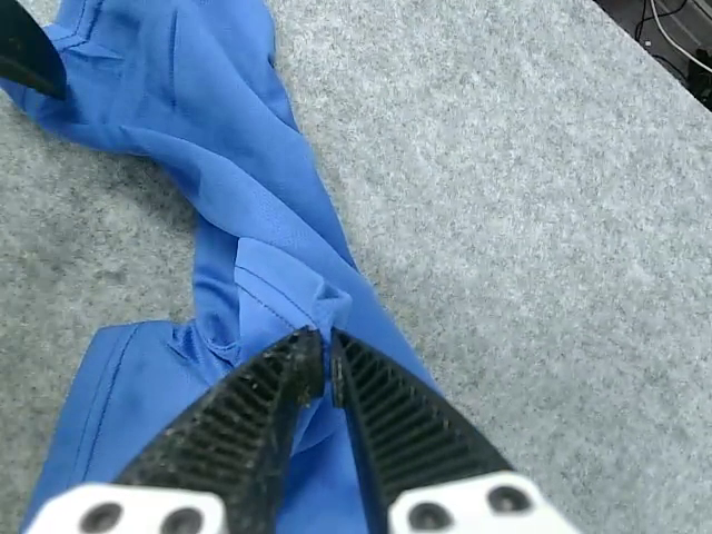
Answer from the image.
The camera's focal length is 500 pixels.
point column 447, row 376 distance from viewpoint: 0.252 metres
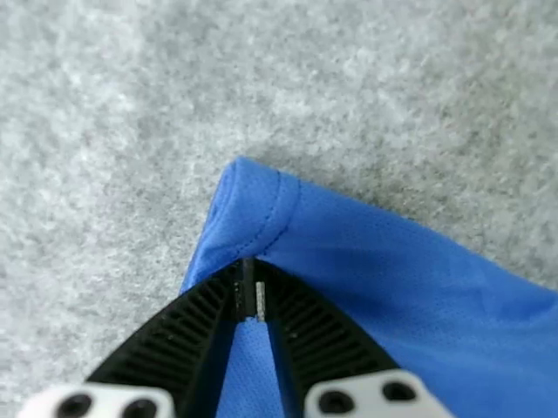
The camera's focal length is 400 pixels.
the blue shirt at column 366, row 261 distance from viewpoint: 0.116 metres
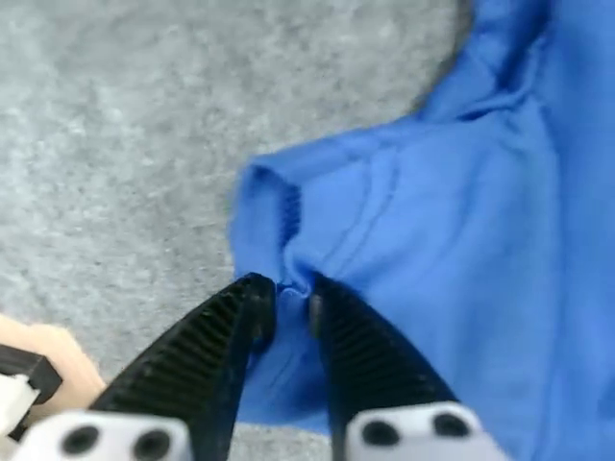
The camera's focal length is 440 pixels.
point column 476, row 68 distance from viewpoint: 0.081 metres
